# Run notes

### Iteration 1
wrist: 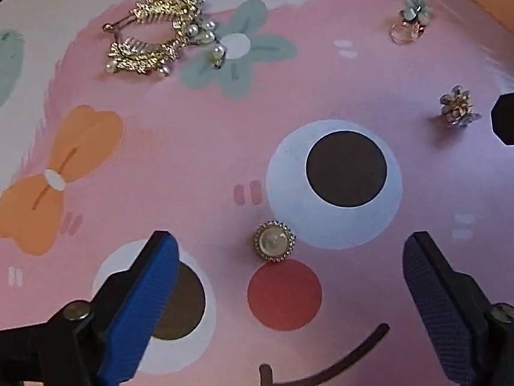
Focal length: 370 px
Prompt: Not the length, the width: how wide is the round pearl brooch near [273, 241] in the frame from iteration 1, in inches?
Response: Side to side, the width of the round pearl brooch near [273, 241] in the frame from iteration 1 is about 0.8 inches.


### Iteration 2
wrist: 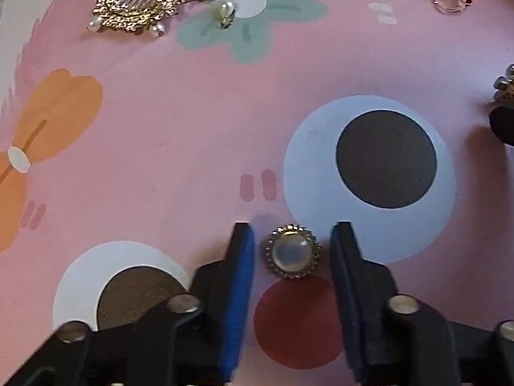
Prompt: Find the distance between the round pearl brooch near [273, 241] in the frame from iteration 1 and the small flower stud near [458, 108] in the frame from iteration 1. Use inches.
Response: Between the round pearl brooch near [273, 241] in the frame from iteration 1 and the small flower stud near [458, 108] in the frame from iteration 1, the distance is 4.7 inches.

